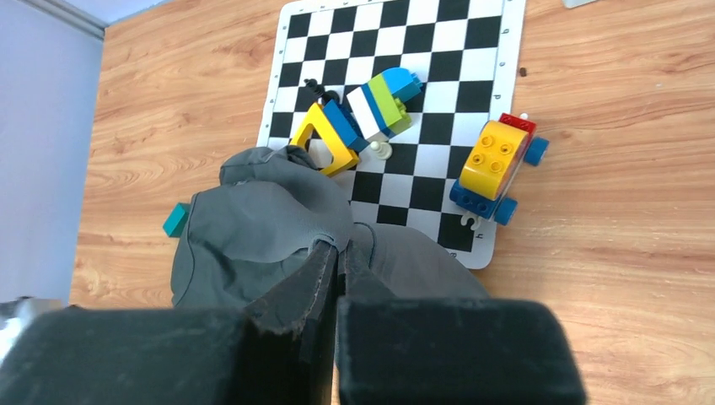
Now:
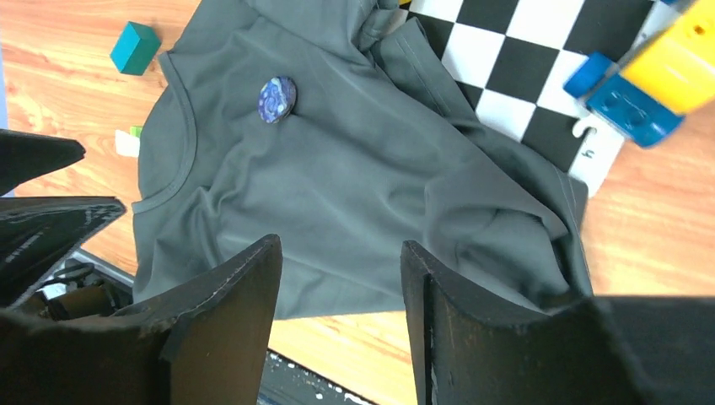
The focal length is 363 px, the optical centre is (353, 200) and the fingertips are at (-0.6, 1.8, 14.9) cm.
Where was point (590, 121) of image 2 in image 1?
[469, 215]
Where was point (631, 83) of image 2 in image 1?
[467, 189]
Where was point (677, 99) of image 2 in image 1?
[485, 192]
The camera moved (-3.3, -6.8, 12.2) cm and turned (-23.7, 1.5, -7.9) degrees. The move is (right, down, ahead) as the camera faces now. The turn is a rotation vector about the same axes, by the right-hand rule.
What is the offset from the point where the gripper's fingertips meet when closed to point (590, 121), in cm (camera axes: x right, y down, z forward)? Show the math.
Same point in image 1: (469, 215)
Lens distortion: small
With the camera's turn undone = (469, 215) rotated by (23.7, -1.5, 7.9) degrees = (473, 76)
Disparity in x = 473 − 590 = -117 px
Pixels from centre = 473 − 353 = 120 px
Depth = (focal length × move right − pixels from centre × move ahead) / disparity = (363 × (-3.3) − 120 × 12.2) / (-117) = (-1197.9 − 1464) / (-117) = -2661.9 / (-117) = 22.8 cm
Right of the camera ≈ 15.1 cm
Down from the camera ≈ -5.0 cm
From the fingertips = (right, down, depth) − fingertips = (15.1, -5.0, 22.8) − (-0.6, 1.8, 14.9) = (15.7, -6.8, 7.9) cm
Between the fingers? no
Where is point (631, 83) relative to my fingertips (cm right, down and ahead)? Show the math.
Same point in image 1: (467, 189)
Lens distortion: small
With the camera's turn undone = (467, 189) rotated by (23.7, -1.5, 7.9) degrees = (478, 46)
Disparity in x = 478 − 631 = -153 px
Pixels from centre = 478 − 353 = 125 px
Depth = (focal length × move right − pixels from centre × move ahead) / disparity = (363 × (-3.3) − 125 × 12.2) / (-153) = (-1197.9 − 1525) / (-153) = -2722.9 / (-153) = 17.8 cm
Right of the camera ≈ 13.8 cm
Down from the camera ≈ -5.8 cm
From the fingertips = (right, down, depth) − fingertips = (13.8, -5.8, 17.8) − (-0.6, 1.8, 14.9) = (14.4, -7.6, 2.9) cm
Between the fingers? no
